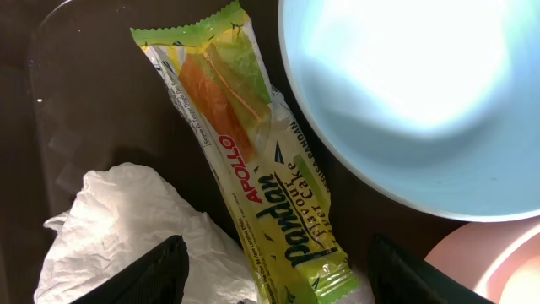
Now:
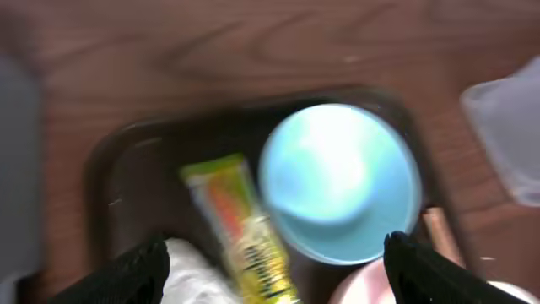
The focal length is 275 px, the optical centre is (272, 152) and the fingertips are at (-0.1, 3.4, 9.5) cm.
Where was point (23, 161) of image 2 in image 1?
out of view
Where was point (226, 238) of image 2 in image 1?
[222, 160]
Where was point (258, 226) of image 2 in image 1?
[282, 138]
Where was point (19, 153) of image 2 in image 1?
out of view
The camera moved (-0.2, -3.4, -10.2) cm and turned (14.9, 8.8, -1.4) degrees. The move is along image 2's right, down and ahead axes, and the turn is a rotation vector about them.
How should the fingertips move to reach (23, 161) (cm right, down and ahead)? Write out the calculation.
Match in image 1: out of view, so can't triangulate
Depth: about 19.6 cm
Right of the camera: about -18.0 cm
Down from the camera: about 0.7 cm
Offset = (right, down, depth) - fingertips = (-18.0, 0.7, 19.6) - (-0.1, 3.4, 9.5) = (-17.9, -2.7, 10.1) cm
Is that point where the fingertips would close? no
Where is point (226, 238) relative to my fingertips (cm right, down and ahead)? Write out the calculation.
Match in image 1: (222, 160)
Lens distortion: small
Corrected for the turn = (222, 160) rotated by (-14.9, -8.8, 1.4) degrees = (172, 234)
Shift in x = 172 - 226 = -54 px
Pixels from centre = 172 - 272 = -100 px
Depth = (focal length * move right - pixels from centre * move ahead) / shift = (275 * (-0.2) - (-100) * (-10.2)) / (-54) = (-55 - 1020) / (-54) = -1075 / (-54) = 19.9 cm
Right of the camera = (x - centre x) * depth / focal length = (226 - 272) * 19.9 / 275 = -3.3 cm
Down from the camera = (y - centre y) * depth / focal length = (238 - 152) * 19.9 / 275 = 6.2 cm
Offset = (right, down, depth) - fingertips = (-3.3, 6.2, 19.9) - (-0.1, 3.4, 9.5) = (-3.2, 2.8, 10.4) cm
Is that point where the fingertips would close? no
